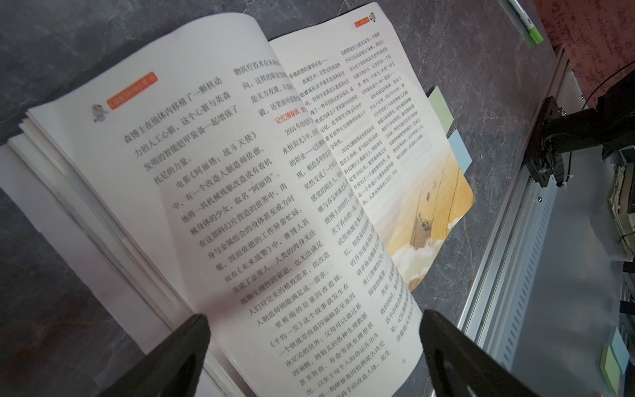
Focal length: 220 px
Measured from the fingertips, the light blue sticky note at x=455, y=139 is 31.5 centimetres away.
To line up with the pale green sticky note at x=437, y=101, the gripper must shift right.
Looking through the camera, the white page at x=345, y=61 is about 22.4 centimetres away.
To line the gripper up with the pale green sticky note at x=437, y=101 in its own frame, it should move 16.2 centimetres to the right and 6.1 centimetres up.
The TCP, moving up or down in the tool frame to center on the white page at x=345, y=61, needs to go 10.1 centimetres up.
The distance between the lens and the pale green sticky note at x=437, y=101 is 29.3 centimetres.
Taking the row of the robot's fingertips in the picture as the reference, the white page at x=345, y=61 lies above it.
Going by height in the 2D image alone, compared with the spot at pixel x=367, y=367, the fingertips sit higher.
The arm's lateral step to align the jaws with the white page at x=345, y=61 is 3.0 centimetres to the right.
